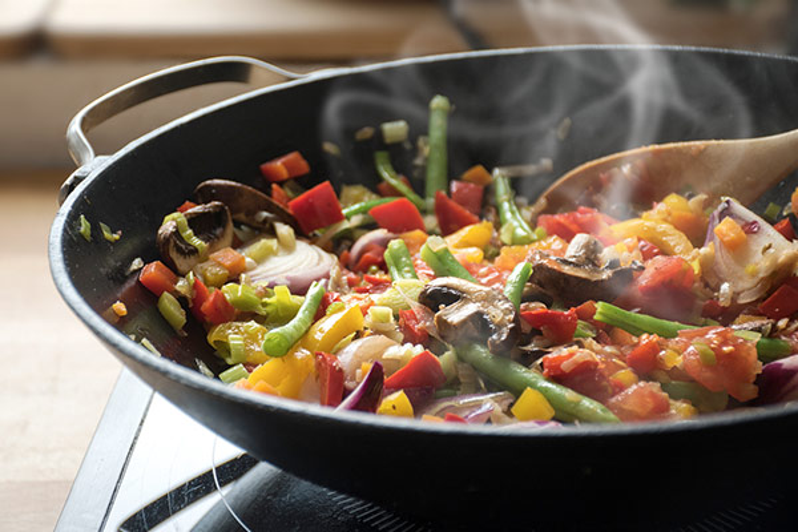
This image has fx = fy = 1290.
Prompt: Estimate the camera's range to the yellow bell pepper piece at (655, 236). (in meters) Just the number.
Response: 0.561

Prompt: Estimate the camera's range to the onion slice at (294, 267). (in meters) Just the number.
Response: 0.563

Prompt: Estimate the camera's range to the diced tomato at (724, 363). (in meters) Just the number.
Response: 0.466

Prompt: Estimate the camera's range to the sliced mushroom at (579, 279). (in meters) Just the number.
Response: 0.516

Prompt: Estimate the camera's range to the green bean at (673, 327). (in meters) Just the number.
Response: 0.500

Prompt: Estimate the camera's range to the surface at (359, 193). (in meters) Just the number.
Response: 0.633

